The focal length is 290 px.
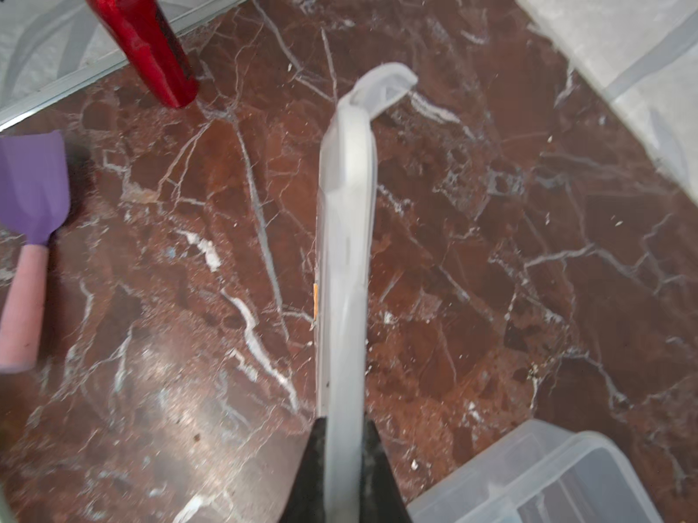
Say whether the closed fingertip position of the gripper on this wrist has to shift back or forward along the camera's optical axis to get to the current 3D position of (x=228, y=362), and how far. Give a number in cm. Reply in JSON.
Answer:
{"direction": "forward", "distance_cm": 17.3}

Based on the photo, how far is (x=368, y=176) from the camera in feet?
0.26

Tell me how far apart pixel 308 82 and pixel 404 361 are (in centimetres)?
29.9

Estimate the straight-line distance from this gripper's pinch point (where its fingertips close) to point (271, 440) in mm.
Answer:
202

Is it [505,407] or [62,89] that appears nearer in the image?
[505,407]

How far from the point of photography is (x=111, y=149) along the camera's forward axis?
29.6cm

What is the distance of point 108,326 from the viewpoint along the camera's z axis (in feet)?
0.87

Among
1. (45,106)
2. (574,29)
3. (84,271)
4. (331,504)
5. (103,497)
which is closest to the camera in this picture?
(331,504)

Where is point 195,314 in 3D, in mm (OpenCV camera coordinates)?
(-145, 47, 273)

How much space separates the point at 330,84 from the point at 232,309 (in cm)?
25.2

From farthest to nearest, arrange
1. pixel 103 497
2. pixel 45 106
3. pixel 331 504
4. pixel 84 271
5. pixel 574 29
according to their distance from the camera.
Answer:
pixel 574 29, pixel 45 106, pixel 84 271, pixel 103 497, pixel 331 504

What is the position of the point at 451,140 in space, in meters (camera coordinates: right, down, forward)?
(0.114, -0.127, 0.334)

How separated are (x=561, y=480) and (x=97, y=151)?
54.1 centimetres

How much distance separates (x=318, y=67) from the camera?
1.103ft

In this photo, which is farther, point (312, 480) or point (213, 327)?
point (213, 327)

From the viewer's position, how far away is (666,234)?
33.5 cm

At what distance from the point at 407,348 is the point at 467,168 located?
19.5 cm

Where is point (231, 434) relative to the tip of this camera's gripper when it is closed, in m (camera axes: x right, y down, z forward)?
(-0.102, 0.092, 0.162)

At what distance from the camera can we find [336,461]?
71 mm

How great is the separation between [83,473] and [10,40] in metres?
0.42

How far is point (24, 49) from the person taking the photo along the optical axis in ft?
1.03

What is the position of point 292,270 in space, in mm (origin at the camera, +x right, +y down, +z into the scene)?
(-57, 8, 289)

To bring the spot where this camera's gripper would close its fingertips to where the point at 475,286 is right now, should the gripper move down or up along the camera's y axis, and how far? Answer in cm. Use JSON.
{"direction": "up", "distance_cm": 2.8}

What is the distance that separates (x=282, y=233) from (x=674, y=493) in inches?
17.24

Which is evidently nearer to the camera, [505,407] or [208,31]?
[505,407]

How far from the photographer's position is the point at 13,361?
225 millimetres

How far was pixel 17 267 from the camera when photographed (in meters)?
0.25
